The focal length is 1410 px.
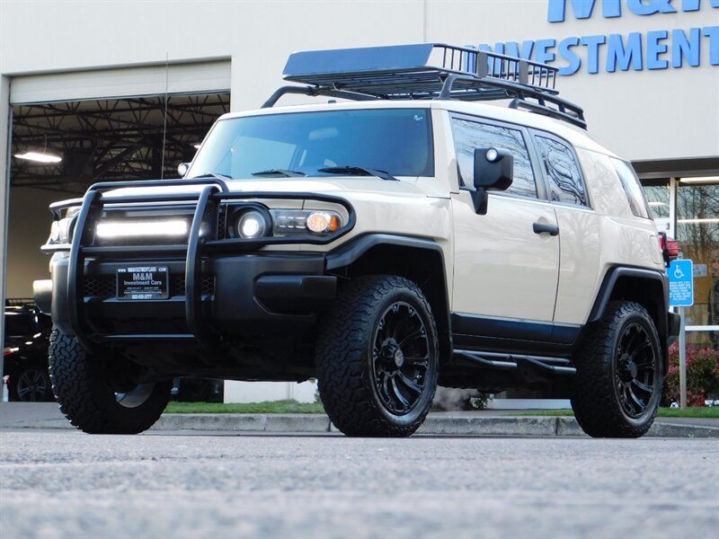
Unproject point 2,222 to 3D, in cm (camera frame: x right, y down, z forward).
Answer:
(-534, -71, 2106)

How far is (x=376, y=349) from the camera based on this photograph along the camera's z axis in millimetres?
6961

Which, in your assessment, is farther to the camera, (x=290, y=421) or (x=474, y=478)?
(x=290, y=421)

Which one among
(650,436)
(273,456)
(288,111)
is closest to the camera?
(273,456)

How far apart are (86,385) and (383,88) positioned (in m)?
3.08

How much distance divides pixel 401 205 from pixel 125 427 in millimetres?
2082

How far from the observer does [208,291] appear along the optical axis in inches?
271

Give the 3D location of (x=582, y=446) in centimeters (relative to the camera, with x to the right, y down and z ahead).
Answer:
(96, 76, 605)

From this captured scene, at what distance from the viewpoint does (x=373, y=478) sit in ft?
11.9

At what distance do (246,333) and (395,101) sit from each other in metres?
1.93

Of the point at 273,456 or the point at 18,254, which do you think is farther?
the point at 18,254

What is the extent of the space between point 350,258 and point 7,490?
138 inches

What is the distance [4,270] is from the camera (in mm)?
21109

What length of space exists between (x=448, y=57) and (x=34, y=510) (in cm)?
1615

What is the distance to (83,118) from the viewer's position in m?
33.4

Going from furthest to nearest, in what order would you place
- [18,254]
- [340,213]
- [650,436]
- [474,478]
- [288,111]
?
[18,254] → [650,436] → [288,111] → [340,213] → [474,478]

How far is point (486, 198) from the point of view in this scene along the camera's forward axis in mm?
7832

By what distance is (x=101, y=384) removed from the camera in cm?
773

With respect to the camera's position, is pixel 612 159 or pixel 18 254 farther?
pixel 18 254

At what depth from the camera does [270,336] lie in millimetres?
7094

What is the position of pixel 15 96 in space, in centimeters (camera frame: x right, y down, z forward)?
(-520, -262, 2130)

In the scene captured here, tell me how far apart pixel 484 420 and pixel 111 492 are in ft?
33.2

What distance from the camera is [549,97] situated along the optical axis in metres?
9.67
